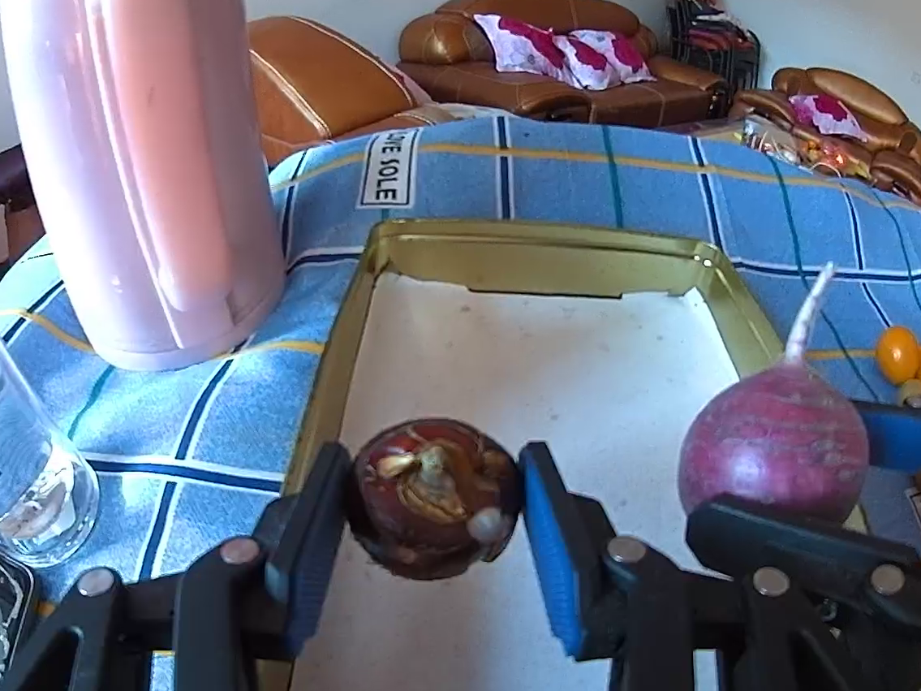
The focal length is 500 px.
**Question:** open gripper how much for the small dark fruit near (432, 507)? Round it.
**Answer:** 0.04 metres

